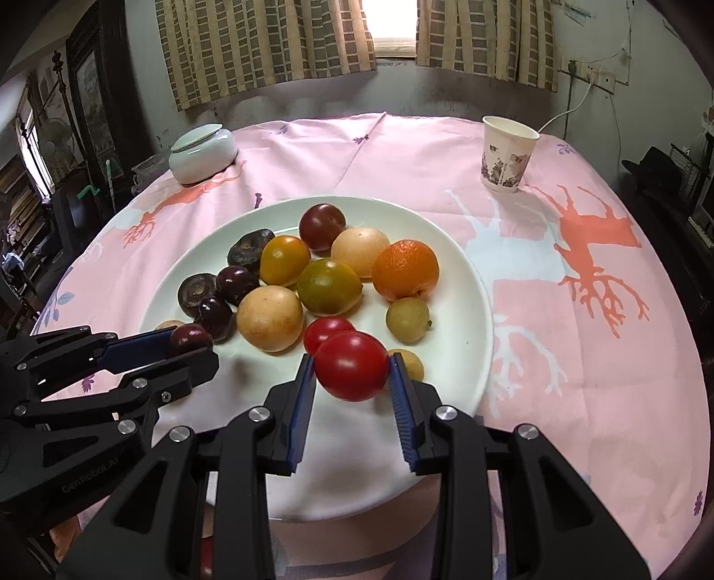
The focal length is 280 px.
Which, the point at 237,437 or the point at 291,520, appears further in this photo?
the point at 291,520

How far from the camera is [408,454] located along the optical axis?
0.071 metres

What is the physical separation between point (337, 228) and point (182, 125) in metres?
1.467

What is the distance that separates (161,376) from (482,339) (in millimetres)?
166

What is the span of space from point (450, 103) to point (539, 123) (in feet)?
1.150

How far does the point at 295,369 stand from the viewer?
0.173 meters

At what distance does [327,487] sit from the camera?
11.6cm

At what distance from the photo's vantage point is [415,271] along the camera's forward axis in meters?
0.169

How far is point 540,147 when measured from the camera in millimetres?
376

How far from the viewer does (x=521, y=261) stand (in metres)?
0.214

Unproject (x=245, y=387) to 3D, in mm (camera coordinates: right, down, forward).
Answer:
(-74, 65, 166)

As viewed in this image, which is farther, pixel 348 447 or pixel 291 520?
pixel 348 447

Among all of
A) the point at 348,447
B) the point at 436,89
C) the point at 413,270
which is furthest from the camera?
the point at 436,89

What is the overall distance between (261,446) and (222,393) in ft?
0.388

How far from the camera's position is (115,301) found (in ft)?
0.785

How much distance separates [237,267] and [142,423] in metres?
0.142

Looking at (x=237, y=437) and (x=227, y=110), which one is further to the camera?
(x=227, y=110)

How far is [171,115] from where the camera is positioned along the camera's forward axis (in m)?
1.004

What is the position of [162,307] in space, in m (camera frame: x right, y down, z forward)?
(-0.164, 0.014, 0.192)

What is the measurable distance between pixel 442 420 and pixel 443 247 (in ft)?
0.490

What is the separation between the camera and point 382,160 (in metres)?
0.367

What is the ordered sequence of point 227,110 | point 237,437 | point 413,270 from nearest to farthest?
point 237,437 < point 413,270 < point 227,110

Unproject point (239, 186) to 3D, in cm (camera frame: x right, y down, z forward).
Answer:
(-17.6, -15.5, 36.9)
